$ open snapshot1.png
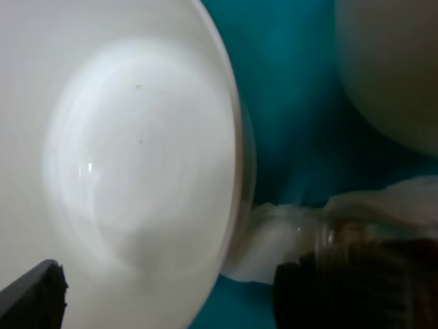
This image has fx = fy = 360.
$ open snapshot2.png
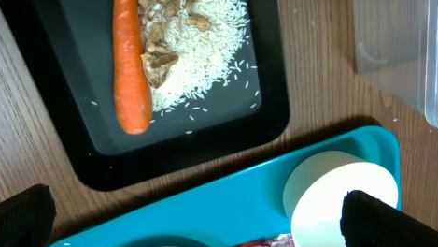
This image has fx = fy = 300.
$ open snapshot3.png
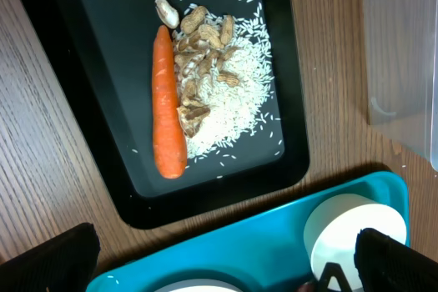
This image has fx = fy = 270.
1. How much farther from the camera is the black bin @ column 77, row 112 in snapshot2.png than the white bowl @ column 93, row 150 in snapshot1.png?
113 millimeters
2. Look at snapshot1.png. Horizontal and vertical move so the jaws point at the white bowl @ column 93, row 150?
31 millimeters left, then 8 millimeters up
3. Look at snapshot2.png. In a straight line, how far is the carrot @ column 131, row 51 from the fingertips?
164 millimeters
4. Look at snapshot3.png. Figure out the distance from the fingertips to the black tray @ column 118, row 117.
197 millimeters
